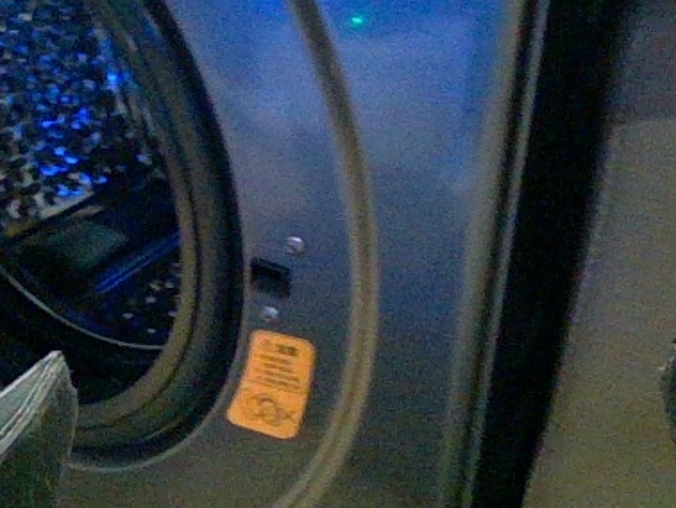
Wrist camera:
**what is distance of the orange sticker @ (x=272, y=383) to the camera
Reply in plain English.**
The distance between the lens and the orange sticker @ (x=272, y=383) is 332 millimetres.

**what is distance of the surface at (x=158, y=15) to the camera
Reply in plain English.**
The distance between the lens and the surface at (x=158, y=15) is 273 millimetres.

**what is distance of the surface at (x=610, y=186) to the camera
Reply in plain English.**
The distance between the lens and the surface at (x=610, y=186) is 247 millimetres.

